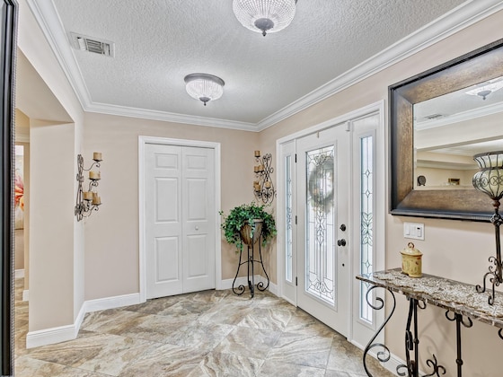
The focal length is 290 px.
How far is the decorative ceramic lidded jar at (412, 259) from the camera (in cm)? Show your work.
Edge pixels: (411, 242), (411, 277)
Actual size ~ 23.1 cm
Size in pixels = 277 - 242 = 35 px
Distance from the camera = focal length * actual size / size in pixels = 290 * 23.1 / 35 = 191.4 cm
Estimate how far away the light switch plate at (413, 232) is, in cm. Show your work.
Edge pixels: (403, 231), (424, 231)
Actual size ~ 15.3 cm
Size in pixels = 424 - 403 = 21 px
Distance from the camera = focal length * actual size / size in pixels = 290 * 15.3 / 21 = 211.3 cm
